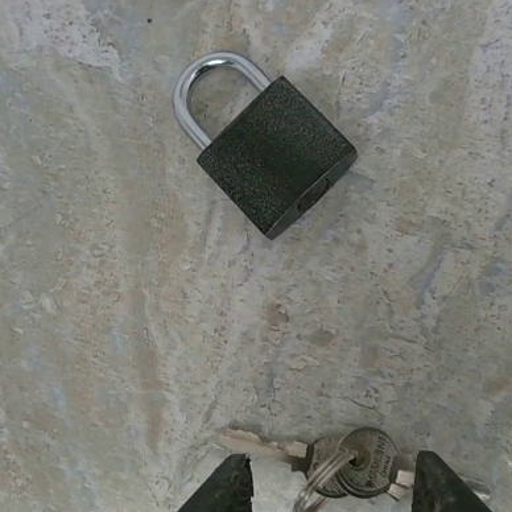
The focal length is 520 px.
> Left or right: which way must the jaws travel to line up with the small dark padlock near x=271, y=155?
Left
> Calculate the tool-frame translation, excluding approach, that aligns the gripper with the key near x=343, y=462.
Right 0.1 inches / down 1.0 inches
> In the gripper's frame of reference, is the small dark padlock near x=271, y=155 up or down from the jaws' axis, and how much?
Up 1.9 inches
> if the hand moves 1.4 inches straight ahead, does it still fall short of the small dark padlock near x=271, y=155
Yes
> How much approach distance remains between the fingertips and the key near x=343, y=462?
Around 1.2 inches
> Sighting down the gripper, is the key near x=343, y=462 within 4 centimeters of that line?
Yes
